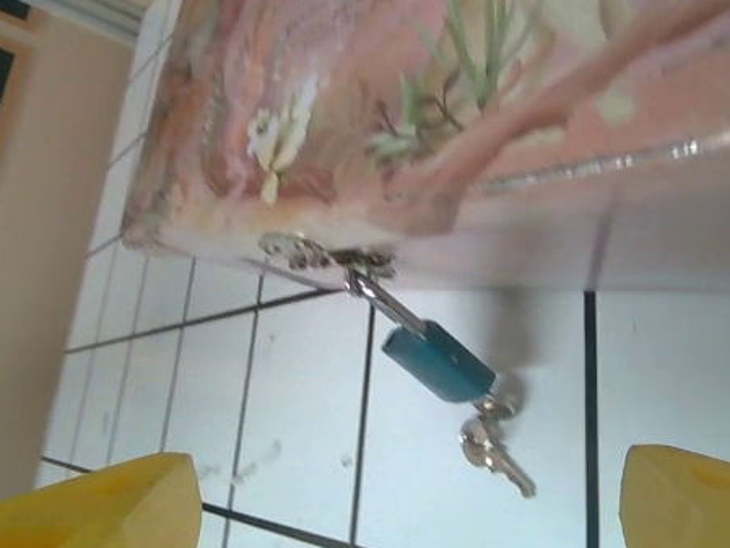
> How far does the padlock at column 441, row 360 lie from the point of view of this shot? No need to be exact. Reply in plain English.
In camera coordinates, the padlock at column 441, row 360 has a depth of 0.17 m.
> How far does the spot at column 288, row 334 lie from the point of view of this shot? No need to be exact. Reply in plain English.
In camera coordinates, the spot at column 288, row 334 has a depth of 0.30 m.
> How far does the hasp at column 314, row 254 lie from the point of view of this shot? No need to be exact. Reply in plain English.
In camera coordinates, the hasp at column 314, row 254 has a depth of 0.16 m.
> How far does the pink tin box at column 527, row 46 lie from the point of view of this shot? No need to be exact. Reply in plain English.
In camera coordinates, the pink tin box at column 527, row 46 has a depth of 0.09 m.
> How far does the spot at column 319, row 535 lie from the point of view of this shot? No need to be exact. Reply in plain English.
In camera coordinates, the spot at column 319, row 535 has a depth of 0.25 m.
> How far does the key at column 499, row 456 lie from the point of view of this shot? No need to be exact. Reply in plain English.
In camera coordinates, the key at column 499, row 456 has a depth of 0.19 m.
